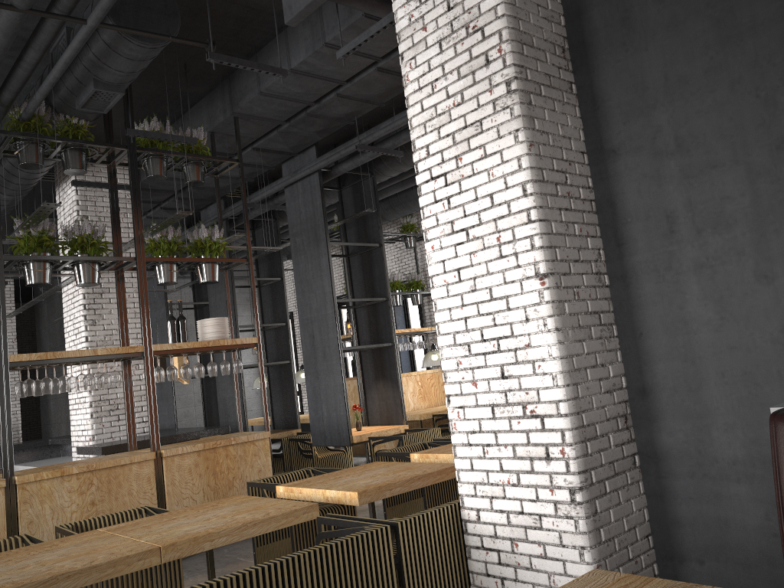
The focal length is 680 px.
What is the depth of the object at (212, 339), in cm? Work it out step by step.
Edges: (198, 339), (229, 338)
Physical size ≈ 33.4 cm
Size in the image = √((229 - 198)² + (339 - 338)²) = 31 px
Depth = focal length · physical size / size in the image = 680 · 33.4 / 31 = 732.6 cm
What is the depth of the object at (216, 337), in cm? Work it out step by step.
Edges: (198, 339), (230, 335)
Physical size ≈ 34.6 cm
Size in the image = √((230 - 198)² + (339 - 335)²) = 32 px
Depth = focal length · physical size / size in the image = 680 · 34.6 / 32 = 735.2 cm
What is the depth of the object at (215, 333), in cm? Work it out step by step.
Edges: (197, 333), (230, 333)
Physical size ≈ 35.3 cm
Size in the image = 230 - 197 = 33 px
Depth = focal length · physical size / size in the image = 680 · 35.3 / 33 = 727.4 cm
